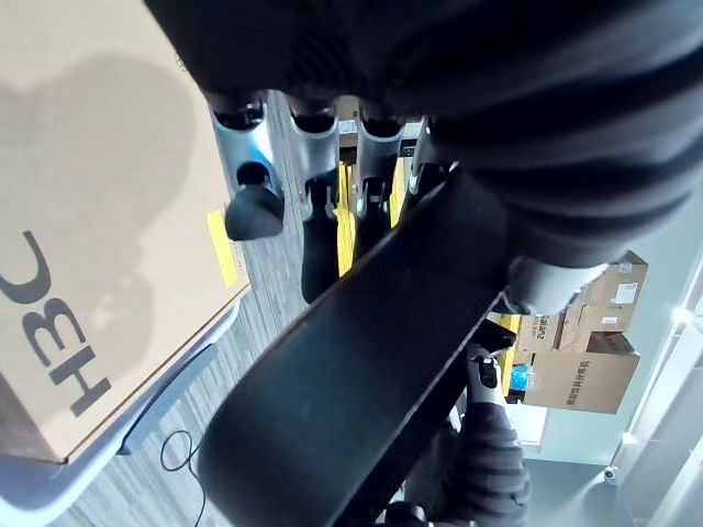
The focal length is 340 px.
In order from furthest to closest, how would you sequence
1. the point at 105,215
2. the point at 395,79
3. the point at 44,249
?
the point at 105,215 → the point at 44,249 → the point at 395,79

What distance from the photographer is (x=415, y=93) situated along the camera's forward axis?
0.203 feet

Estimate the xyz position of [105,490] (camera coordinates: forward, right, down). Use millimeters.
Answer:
(831, -616, 510)

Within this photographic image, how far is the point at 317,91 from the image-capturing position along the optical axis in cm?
7.8

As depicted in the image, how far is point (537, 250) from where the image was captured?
81 mm

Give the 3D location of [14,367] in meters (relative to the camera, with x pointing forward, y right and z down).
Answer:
(0.220, -0.223, 0.056)

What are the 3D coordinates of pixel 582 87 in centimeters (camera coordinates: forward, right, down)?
(4.6, 3.1, -2.7)

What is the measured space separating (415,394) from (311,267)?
0.237 ft

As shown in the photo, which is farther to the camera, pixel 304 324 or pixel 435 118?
pixel 304 324

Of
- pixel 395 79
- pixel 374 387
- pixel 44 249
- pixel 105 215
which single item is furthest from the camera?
pixel 105 215

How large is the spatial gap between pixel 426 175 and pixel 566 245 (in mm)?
55

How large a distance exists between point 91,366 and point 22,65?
0.210m

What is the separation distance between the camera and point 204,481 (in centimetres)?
9.6

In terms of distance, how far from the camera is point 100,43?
10.51 inches

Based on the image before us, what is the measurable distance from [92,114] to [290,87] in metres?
0.276

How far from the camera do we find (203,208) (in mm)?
389

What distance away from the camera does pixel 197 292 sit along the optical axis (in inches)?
14.94

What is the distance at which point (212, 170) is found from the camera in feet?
1.327

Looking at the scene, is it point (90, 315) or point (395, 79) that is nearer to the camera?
point (395, 79)

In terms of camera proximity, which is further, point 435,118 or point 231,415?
point 231,415

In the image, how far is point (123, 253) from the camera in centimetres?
28.9

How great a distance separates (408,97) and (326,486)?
0.301 feet

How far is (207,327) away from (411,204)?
34.8 centimetres
